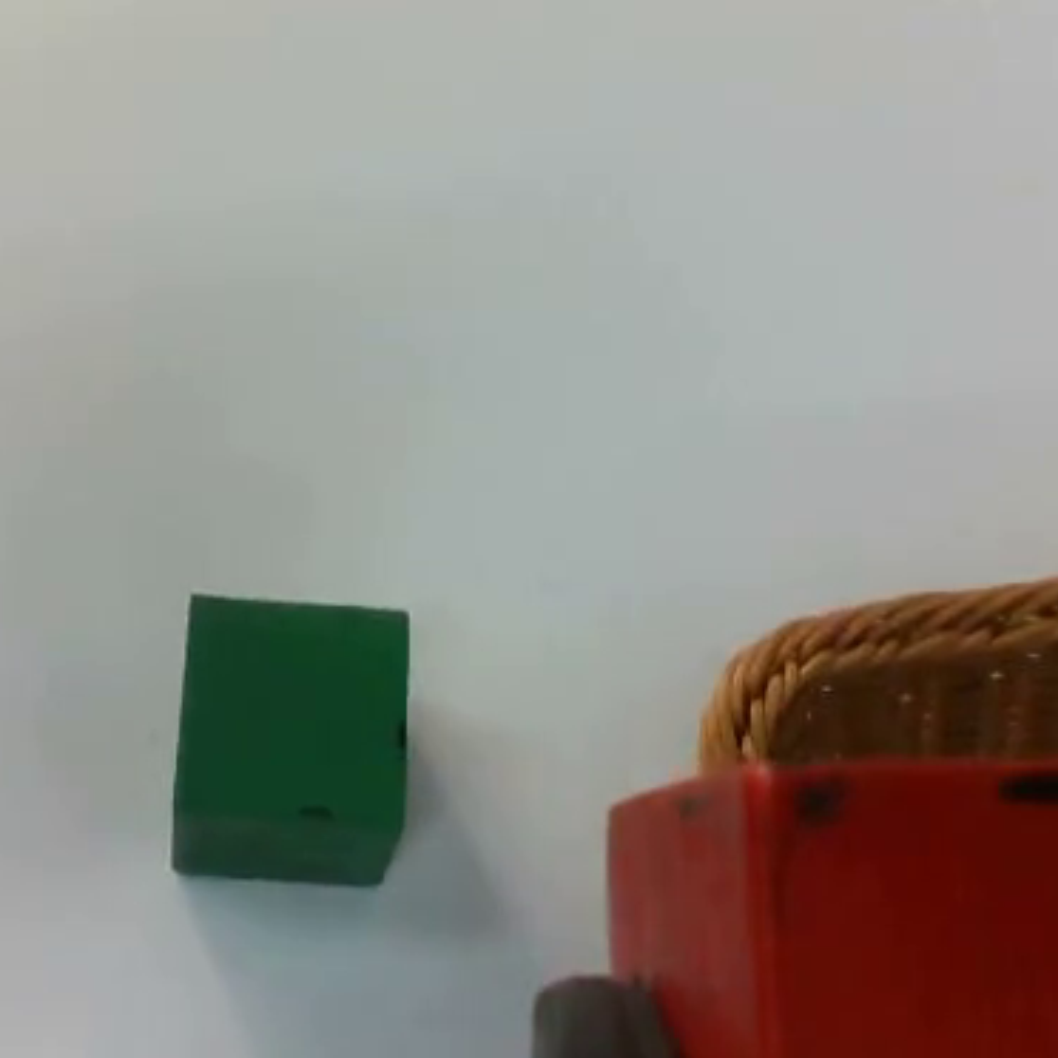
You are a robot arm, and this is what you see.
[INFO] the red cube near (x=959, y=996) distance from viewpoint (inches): 3.3
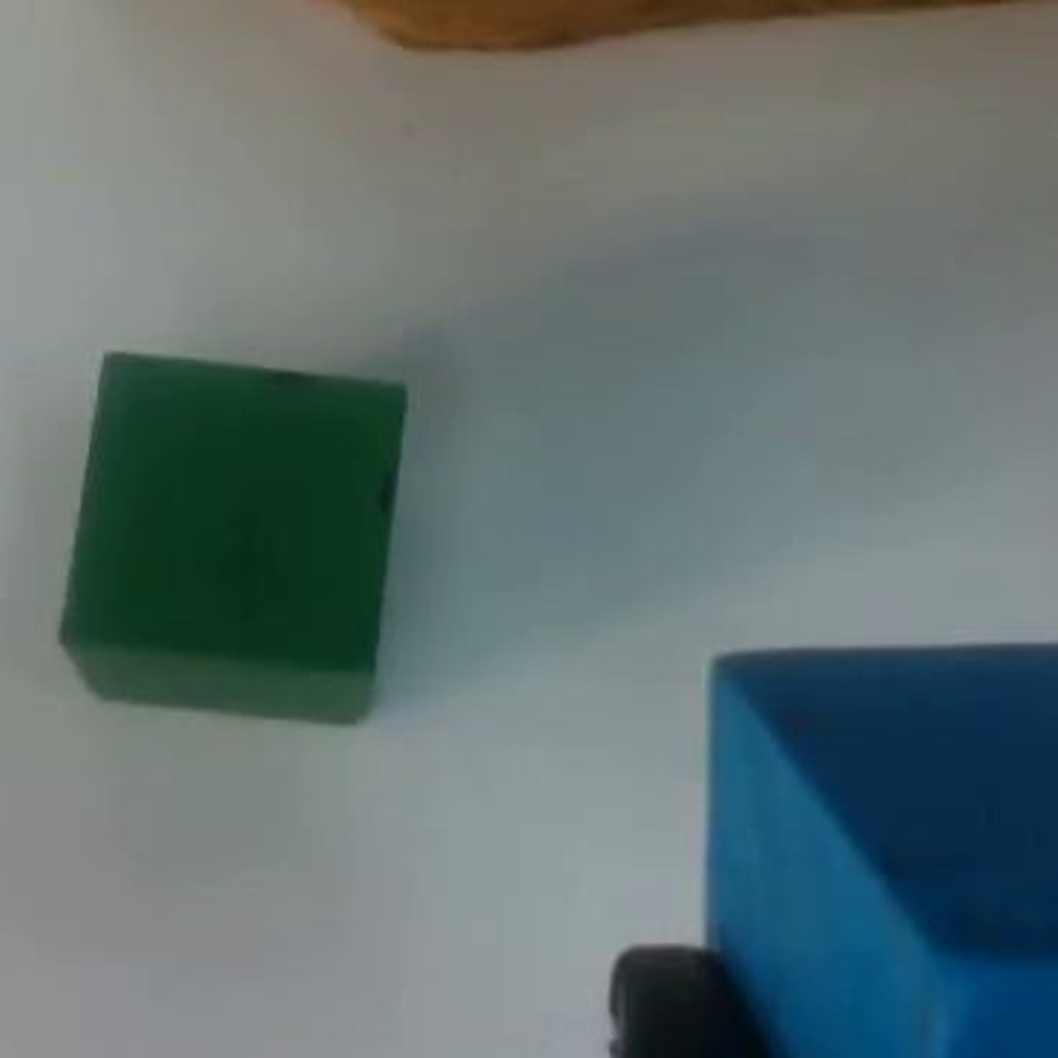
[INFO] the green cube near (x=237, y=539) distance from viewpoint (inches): 11.0
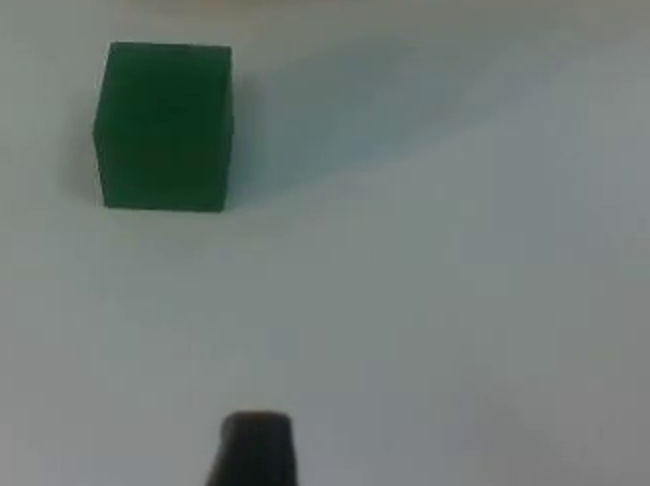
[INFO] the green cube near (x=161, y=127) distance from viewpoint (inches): 18.4
